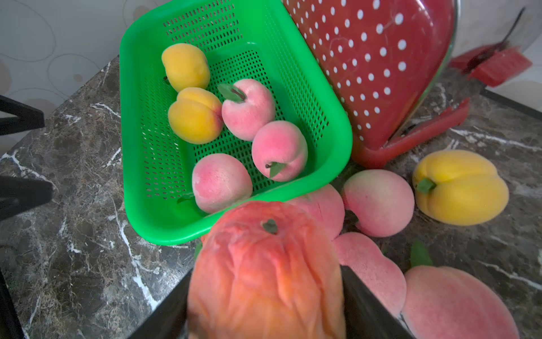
| depth to the red toaster seen at column 375, row 73 (cm) | 18 |
| the surface at column 382, row 78 depth from viewpoint (cm) | 18 |
| shallower of the green basket seen at column 176, row 232 and the surface at column 242, row 117 | green basket seen at column 176, row 232 |
| camera depth of the surface at column 295, row 208 (cm) | 9 |
